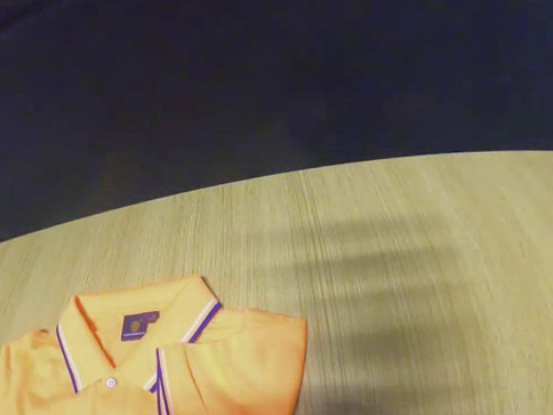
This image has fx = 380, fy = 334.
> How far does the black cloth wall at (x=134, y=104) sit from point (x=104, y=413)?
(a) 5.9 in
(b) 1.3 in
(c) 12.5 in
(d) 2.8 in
(c)
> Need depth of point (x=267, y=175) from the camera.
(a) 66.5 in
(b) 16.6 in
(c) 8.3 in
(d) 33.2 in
(b)
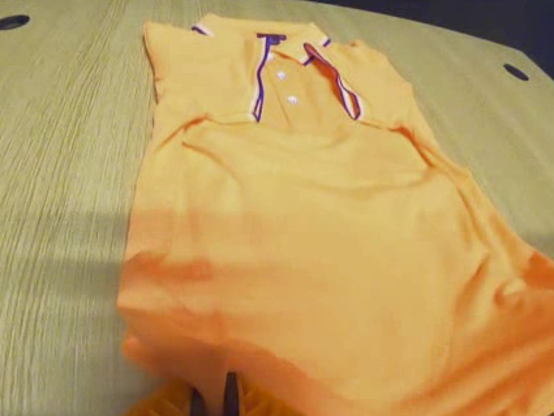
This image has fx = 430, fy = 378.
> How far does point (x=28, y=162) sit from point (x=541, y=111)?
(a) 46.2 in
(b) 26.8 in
(b)
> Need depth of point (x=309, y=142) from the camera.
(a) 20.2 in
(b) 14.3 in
(b)
